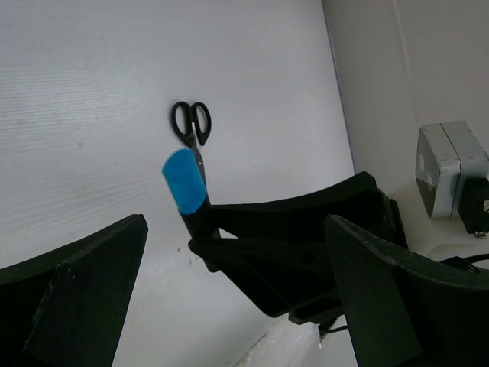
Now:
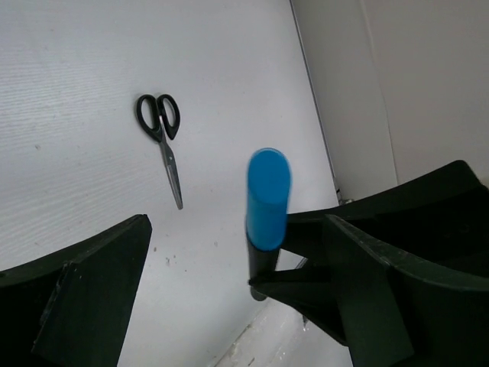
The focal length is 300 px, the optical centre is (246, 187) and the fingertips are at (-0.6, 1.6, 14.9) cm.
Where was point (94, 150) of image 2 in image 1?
[130, 150]
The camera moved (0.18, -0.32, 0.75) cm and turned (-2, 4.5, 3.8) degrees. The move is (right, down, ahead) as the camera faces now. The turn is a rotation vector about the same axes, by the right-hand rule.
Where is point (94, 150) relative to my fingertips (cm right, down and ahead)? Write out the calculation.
Match in image 1: (130, 150)
Lens distortion: small
With the camera's turn undone = (130, 150) rotated by (2, -4.5, -3.8) degrees = (99, 147)
Parallax in x = 99 − 94 = 5 px, too small to triangulate
Depth by eye ≈ 33.3 cm
Right of the camera ≈ -17.1 cm
Down from the camera ≈ -4.2 cm
Offset = (right, down, depth) − fingertips = (-17.1, -4.2, 33.3) − (-0.6, 1.6, 14.9) = (-16.5, -5.8, 18.4) cm
If I closed now, would that point be between the fingertips? no
